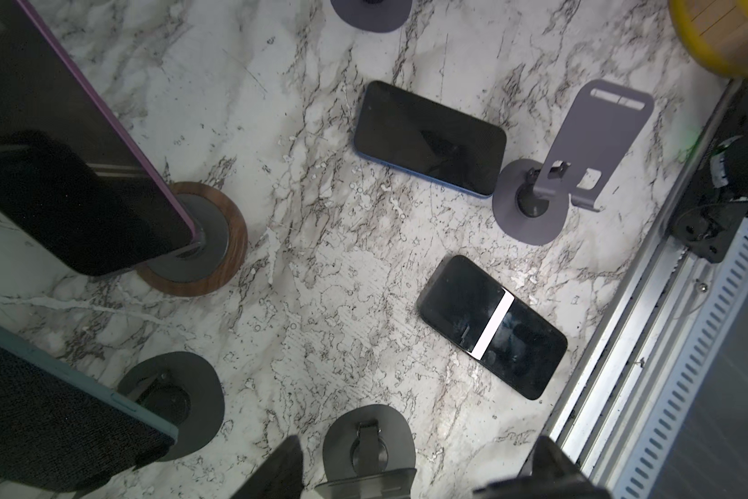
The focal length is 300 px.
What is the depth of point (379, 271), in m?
0.289
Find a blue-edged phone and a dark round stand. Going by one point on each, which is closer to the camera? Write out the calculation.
Blue-edged phone: pixel (413, 134), depth ≈ 29.2 cm
Dark round stand: pixel (174, 384), depth ≈ 25.6 cm
Comparison: 25.6 < 29.2
Closer: dark round stand
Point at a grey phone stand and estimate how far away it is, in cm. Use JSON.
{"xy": [609, 114], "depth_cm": 21.7}
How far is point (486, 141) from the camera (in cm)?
30.4
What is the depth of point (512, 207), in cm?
31.2
